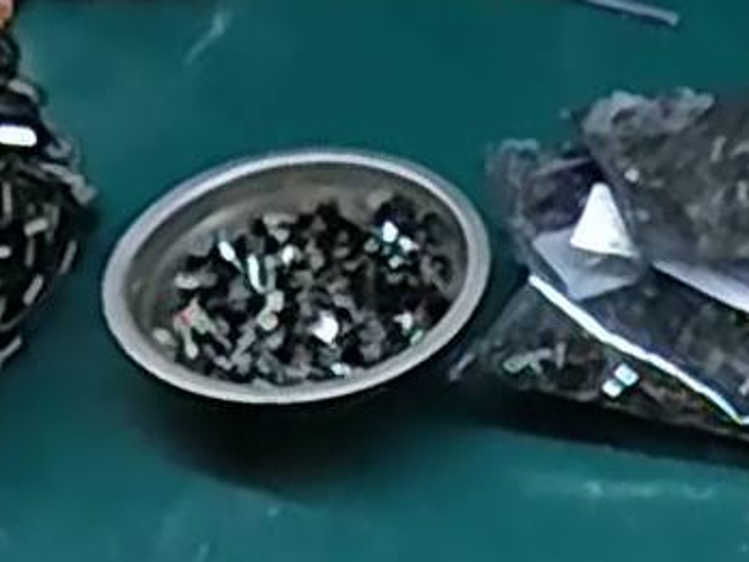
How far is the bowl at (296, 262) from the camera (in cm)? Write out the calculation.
Edges: (100, 279), (490, 279)
Physical span ~ 14.0 cm
Span in pixels = 490 - 100 = 390 px
Focal length ~ 1530 px
Distance = focal length * physical span / span in pixels = 1530 * 14.0 / 390 = 54.9 cm
